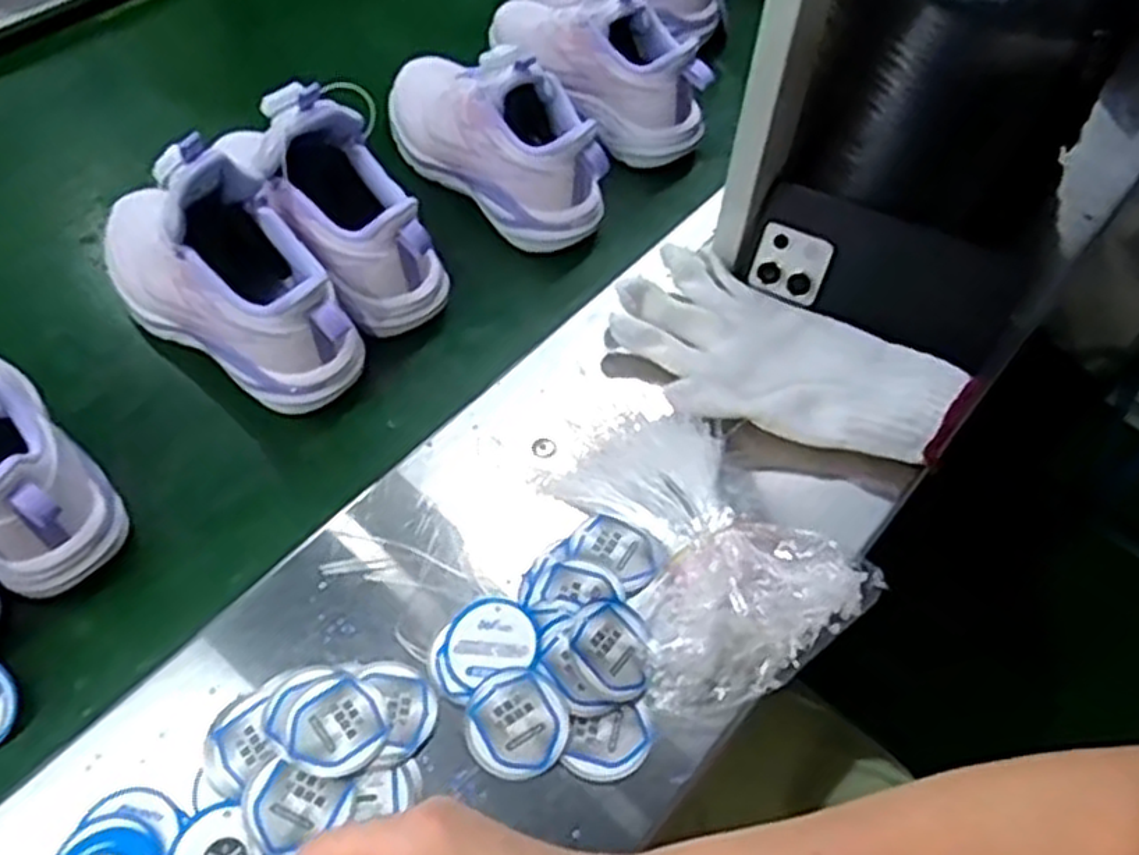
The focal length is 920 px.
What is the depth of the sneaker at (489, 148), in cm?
68.4
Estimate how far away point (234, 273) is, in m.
0.521
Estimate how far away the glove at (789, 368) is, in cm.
56.6
